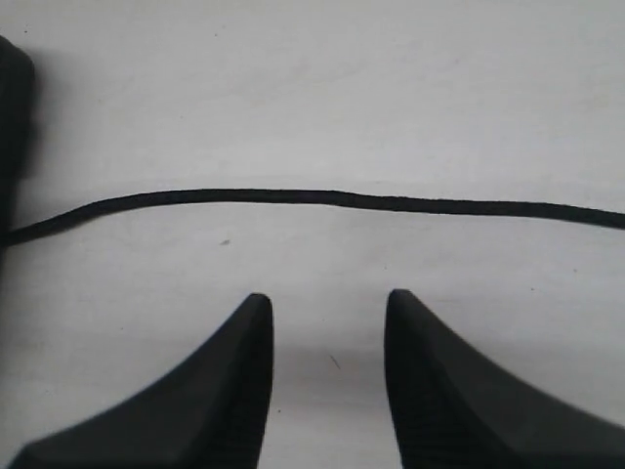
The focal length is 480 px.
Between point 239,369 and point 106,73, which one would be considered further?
point 106,73

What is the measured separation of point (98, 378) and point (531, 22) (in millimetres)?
263

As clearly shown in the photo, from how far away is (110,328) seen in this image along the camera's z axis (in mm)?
237

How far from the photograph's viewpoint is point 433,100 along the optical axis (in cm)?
22.2

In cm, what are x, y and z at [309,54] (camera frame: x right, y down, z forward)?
(-0.1, -7.8, 23.2)

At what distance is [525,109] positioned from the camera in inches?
8.51

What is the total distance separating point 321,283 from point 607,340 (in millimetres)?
124

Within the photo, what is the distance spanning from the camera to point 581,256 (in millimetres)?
209

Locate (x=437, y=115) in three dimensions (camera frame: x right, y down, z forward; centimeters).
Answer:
(5.8, -4.6, 22.1)

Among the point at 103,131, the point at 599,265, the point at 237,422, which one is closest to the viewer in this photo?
the point at 237,422

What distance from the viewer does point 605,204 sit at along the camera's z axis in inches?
8.24

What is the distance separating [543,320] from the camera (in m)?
0.210

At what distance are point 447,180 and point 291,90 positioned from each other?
0.279 ft

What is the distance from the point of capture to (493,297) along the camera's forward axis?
0.213 m

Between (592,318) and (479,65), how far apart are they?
0.396ft

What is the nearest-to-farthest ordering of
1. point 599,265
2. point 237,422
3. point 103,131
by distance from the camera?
point 237,422 → point 599,265 → point 103,131

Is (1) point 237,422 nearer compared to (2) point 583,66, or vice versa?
(1) point 237,422

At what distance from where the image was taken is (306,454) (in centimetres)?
22.2

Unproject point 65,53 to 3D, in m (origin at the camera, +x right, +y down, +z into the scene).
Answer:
(-0.126, -0.084, 0.251)

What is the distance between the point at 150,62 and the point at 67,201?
0.268ft

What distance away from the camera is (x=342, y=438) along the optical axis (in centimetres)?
21.9

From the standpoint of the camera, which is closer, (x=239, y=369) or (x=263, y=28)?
(x=239, y=369)

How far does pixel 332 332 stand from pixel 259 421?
4.89 inches
